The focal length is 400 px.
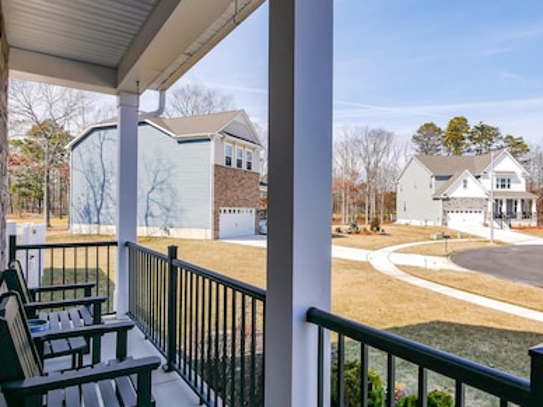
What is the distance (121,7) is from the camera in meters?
3.11

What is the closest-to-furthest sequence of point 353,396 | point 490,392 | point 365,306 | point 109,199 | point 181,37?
point 490,392 < point 353,396 < point 181,37 < point 365,306 < point 109,199

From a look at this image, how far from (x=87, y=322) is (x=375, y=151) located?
11.9ft

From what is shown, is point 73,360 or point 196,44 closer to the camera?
point 73,360

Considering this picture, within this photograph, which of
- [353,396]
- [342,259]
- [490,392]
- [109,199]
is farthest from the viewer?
[109,199]

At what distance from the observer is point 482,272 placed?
961cm

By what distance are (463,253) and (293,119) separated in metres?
11.9

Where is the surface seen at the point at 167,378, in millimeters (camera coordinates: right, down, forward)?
(-752, 1269, 2910)

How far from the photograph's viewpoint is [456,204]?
9.25 meters

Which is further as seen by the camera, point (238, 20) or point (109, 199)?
point (109, 199)

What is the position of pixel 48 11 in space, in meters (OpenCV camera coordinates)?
(-1.72, -1.48, 3.22)

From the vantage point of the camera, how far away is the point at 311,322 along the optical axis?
157 centimetres

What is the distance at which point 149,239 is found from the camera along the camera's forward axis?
1310cm

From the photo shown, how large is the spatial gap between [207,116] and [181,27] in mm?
9860

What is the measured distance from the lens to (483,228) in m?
11.4

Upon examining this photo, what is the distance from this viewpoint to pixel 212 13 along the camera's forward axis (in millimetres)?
2764

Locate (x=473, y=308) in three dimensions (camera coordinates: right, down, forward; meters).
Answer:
(3.43, 1.78, 6.73)

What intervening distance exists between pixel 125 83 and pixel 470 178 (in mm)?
7324

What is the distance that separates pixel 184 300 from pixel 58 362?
1311 millimetres

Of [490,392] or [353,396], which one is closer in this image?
[490,392]

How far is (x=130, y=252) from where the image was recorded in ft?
14.0

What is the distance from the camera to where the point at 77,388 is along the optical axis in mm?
1943

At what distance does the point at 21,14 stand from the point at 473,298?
7743 millimetres
